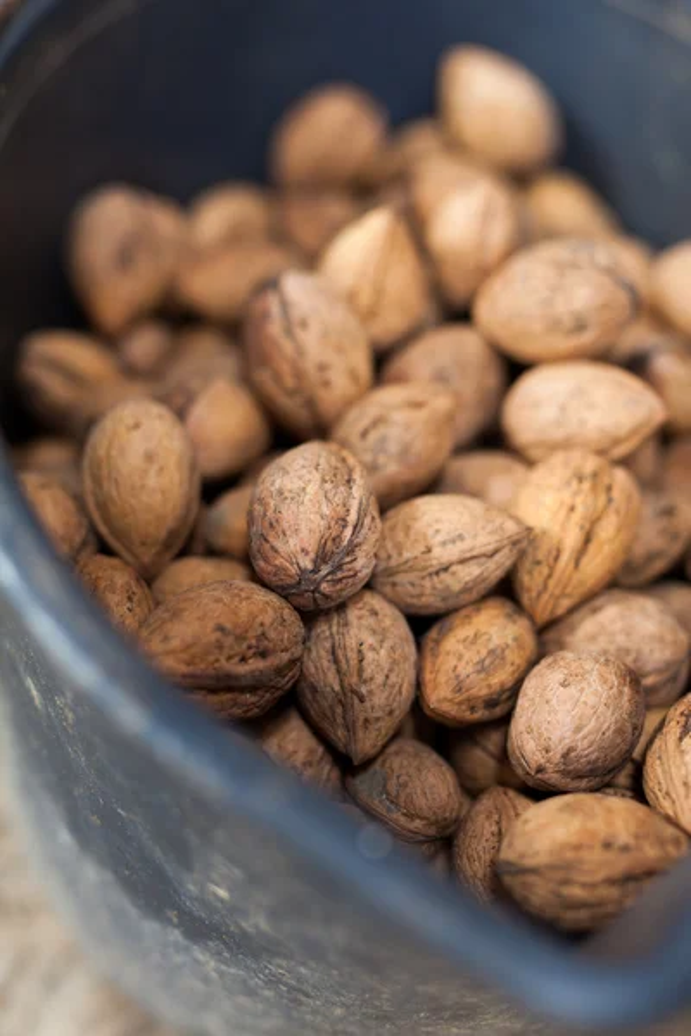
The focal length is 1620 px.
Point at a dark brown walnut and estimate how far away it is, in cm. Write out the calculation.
Position in the image: (584, 859)
Edge pixels: (500, 878), (684, 836)
Size in the image = sqrt((684 - 500)**2 + (878 - 836)**2) = 189 px
Real size ~ 4.1 cm
Distance = focal length * real size / size in the image = 1620 * 4.1 / 189 = 35.1 cm
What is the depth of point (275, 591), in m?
0.400
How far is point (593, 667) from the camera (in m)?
0.396
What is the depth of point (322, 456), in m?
0.409
